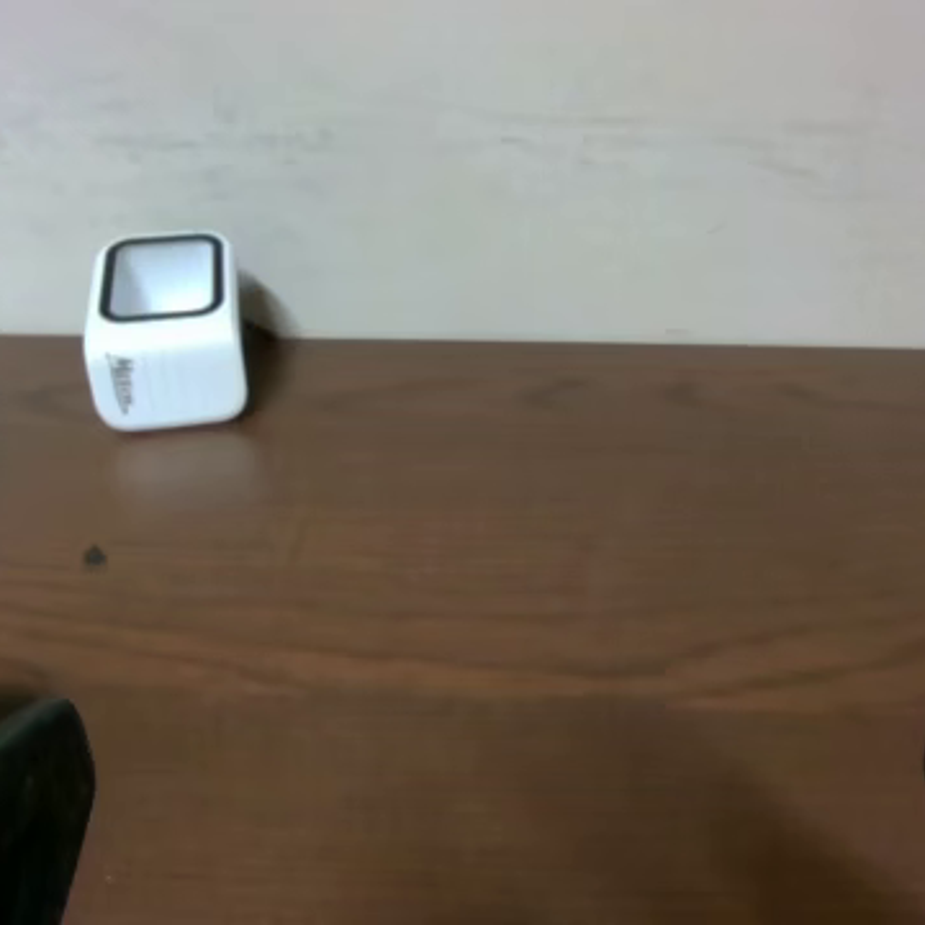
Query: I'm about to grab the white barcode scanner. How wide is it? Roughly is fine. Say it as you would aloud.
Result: eighty-six millimetres
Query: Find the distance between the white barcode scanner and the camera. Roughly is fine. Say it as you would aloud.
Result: four hundred seventy-one millimetres
